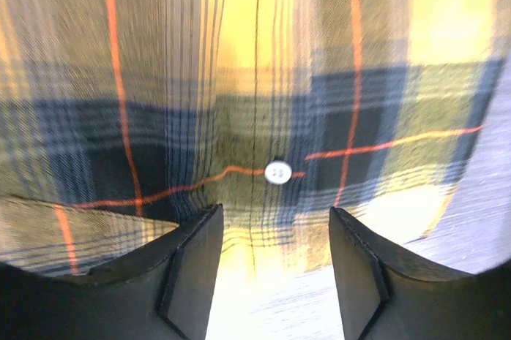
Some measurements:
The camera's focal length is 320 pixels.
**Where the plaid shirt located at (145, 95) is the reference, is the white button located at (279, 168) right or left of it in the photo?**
right

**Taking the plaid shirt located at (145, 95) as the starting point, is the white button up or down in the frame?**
down

